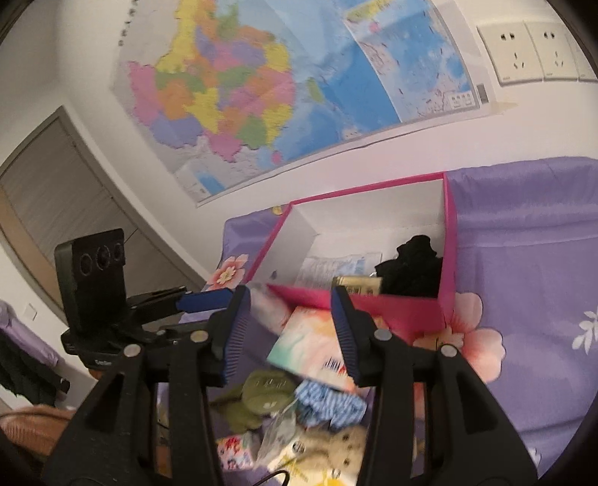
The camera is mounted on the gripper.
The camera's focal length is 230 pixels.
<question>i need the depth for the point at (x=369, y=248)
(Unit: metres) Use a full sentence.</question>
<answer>The image puts the point at (x=369, y=248) at a depth of 0.364 m.</answer>
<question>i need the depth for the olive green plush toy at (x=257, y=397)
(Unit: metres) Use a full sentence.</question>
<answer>The image puts the olive green plush toy at (x=257, y=397) at a depth of 0.223 m.</answer>
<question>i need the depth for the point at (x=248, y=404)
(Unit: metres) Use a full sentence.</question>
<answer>The image puts the point at (x=248, y=404) at a depth of 0.223 m.</answer>
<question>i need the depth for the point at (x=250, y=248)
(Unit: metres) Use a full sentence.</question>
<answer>The image puts the point at (x=250, y=248) at a depth of 0.641 m.</answer>
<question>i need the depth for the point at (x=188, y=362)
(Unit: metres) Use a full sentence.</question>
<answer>The image puts the point at (x=188, y=362) at a depth of 0.059 m.</answer>
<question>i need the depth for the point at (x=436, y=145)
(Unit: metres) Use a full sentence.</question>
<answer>The image puts the point at (x=436, y=145) at a depth of 0.286 m.</answer>
